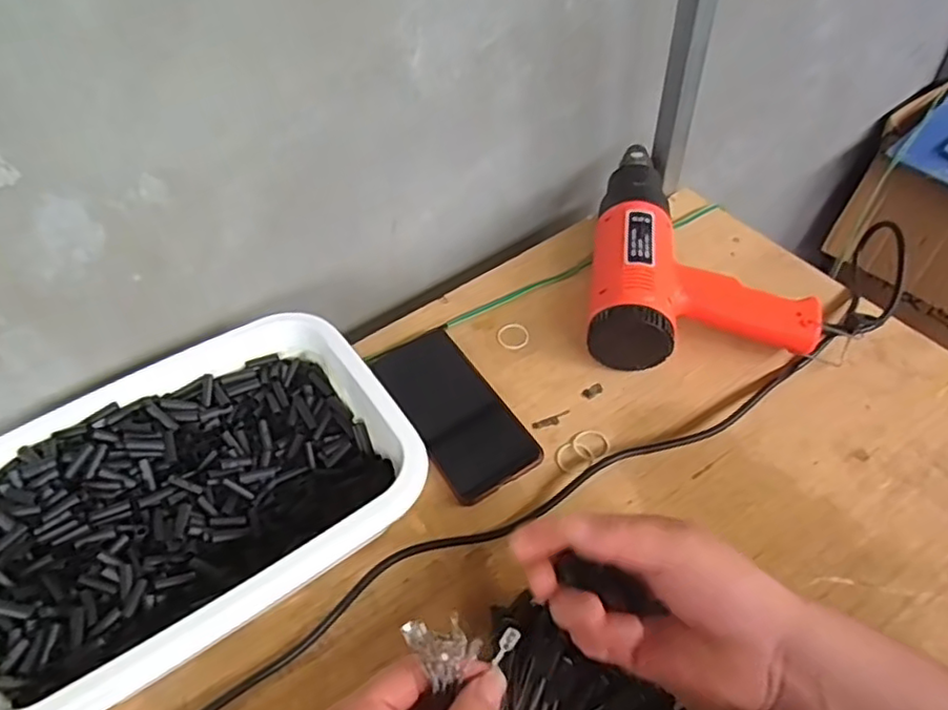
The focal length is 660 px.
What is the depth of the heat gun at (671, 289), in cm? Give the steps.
Opposite edges: (588, 305), (821, 305)
Real size ~ 21.9 cm
Size in the image = 821 - 588 = 233 px
Distance from the camera = focal length * real size / size in the image = 660 * 21.9 / 233 = 62.0 cm
